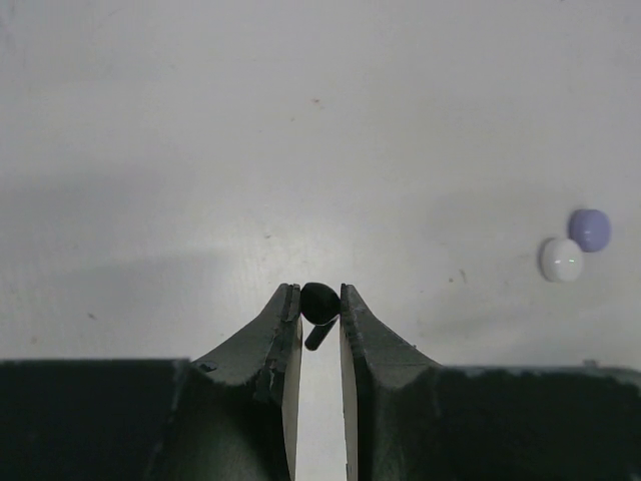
1. Which is further off, the surface at (543, 146) or the surface at (22, 83)?
Seen from the camera, of the surface at (543, 146) and the surface at (22, 83) the further one is the surface at (543, 146).
2. Which is further off, the surface at (466, 308) or the surface at (601, 330)?
Seen from the camera, of the surface at (466, 308) and the surface at (601, 330) the further one is the surface at (601, 330).
3. Which is further off, the surface at (331, 105) or the surface at (34, 166)?
Seen from the camera, of the surface at (331, 105) and the surface at (34, 166) the further one is the surface at (331, 105).
4. Now find how far the surface at (601, 330) is from the surface at (331, 105). Give it in cm.
The surface at (331, 105) and the surface at (601, 330) sit about 41.5 centimetres from each other.
5. Let me check the distance from the surface at (34, 166) to the surface at (543, 146). Give it in cm.
The segment joining the surface at (34, 166) and the surface at (543, 146) has a length of 47.2 centimetres.
6. distance camera the surface at (87, 145)
Give it in cm.
The distance from the camera to the surface at (87, 145) comes out to 26.5 centimetres.
